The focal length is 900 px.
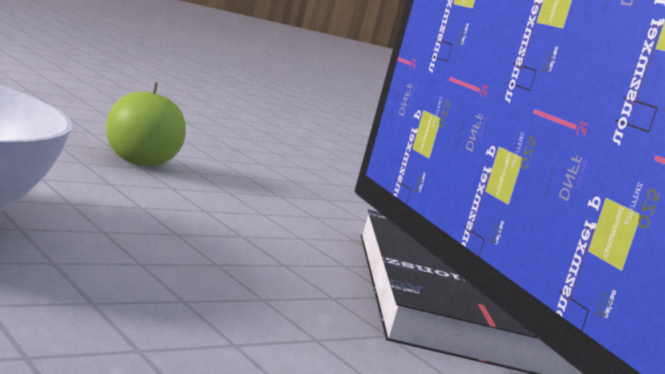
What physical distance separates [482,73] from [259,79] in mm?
1292

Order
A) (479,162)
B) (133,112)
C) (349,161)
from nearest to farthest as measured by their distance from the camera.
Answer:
(479,162)
(133,112)
(349,161)

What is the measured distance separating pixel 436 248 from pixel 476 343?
179 mm

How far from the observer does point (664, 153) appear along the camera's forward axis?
255mm

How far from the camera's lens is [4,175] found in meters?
0.46

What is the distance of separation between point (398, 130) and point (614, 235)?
0.15 m

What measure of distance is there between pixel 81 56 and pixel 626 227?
46.12 inches

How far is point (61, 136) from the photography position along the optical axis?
1.621 feet

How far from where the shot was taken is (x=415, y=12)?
1.346 feet

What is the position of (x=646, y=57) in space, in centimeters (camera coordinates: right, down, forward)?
(9.3, -3.8, 26.8)

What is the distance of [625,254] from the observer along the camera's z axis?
26.3 centimetres

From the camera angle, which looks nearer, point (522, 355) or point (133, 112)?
point (522, 355)

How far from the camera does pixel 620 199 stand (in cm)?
26.9

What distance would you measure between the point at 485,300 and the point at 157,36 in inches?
57.74

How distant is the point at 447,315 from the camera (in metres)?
0.52

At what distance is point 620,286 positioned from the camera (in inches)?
10.35

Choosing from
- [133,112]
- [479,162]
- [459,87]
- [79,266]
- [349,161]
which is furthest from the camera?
[349,161]

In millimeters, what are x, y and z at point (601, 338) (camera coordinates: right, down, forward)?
(80, 45, 267)

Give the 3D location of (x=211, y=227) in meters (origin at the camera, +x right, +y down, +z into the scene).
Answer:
(-0.087, 0.029, 0.647)

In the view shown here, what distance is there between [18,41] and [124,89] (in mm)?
272

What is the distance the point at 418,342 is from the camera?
522 millimetres

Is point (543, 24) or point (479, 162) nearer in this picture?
point (543, 24)
